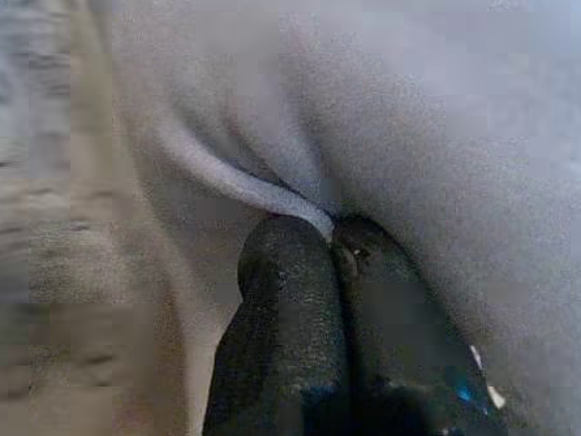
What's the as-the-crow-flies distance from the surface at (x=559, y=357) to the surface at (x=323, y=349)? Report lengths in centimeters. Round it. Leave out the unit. 3
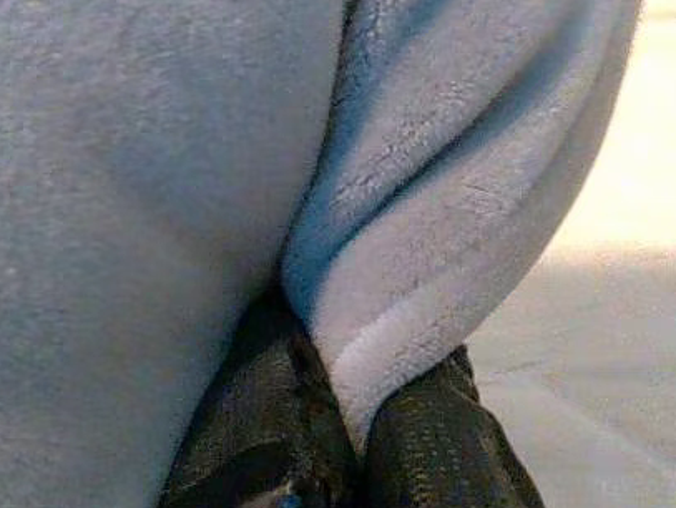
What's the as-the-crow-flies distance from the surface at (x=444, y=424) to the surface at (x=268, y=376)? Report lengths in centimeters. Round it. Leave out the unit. 2
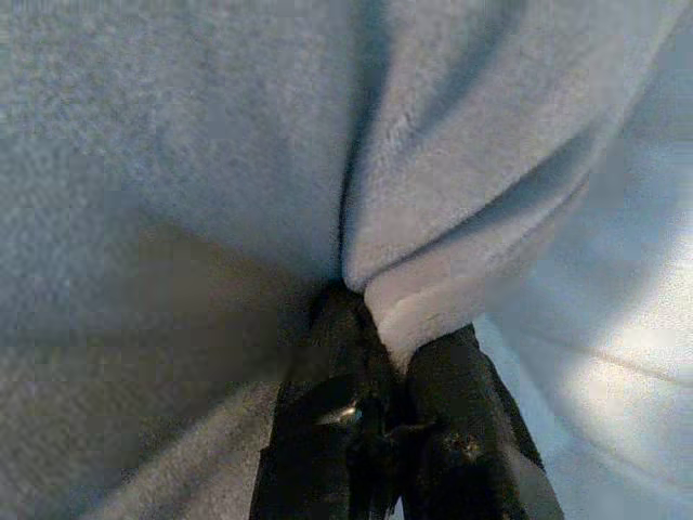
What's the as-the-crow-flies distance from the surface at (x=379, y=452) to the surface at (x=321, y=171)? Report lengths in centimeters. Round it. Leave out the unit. 4
